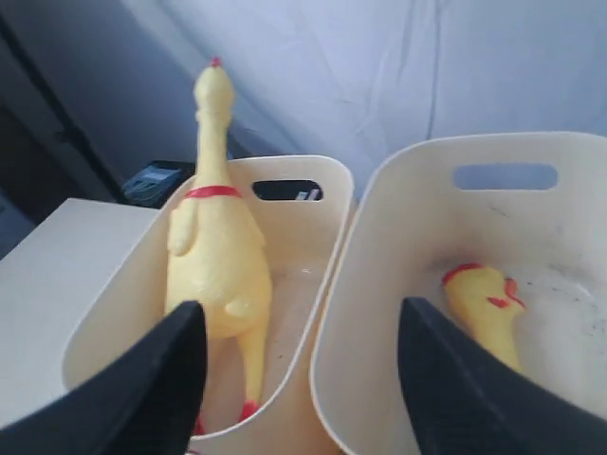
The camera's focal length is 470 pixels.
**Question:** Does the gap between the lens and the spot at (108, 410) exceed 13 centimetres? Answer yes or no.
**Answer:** no

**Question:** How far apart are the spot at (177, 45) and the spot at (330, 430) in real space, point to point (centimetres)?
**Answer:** 59.8 centimetres

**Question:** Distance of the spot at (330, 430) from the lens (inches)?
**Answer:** 8.7 inches

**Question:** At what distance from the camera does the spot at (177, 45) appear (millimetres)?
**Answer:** 676 millimetres

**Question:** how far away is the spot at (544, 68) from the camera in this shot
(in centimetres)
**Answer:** 42.8 centimetres

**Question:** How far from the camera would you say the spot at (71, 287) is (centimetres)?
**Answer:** 60.3 centimetres

